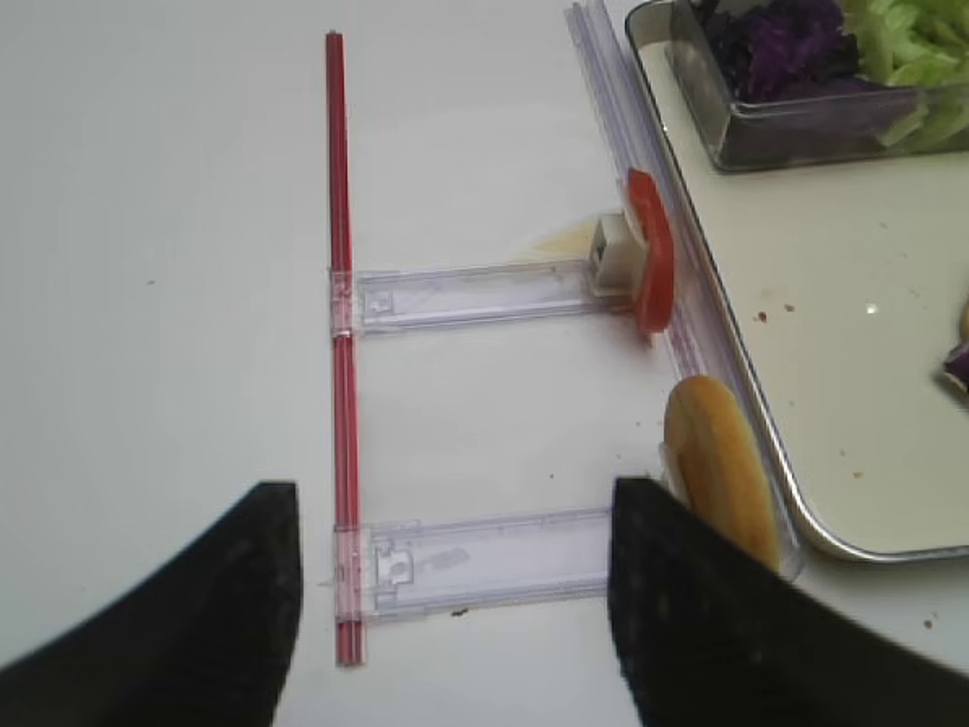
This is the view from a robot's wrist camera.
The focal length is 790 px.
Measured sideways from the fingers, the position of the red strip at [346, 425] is 1.9 inches to the left.
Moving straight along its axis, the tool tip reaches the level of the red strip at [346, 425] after 9.1 inches.
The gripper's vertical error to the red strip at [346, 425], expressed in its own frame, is 3.8 inches down.
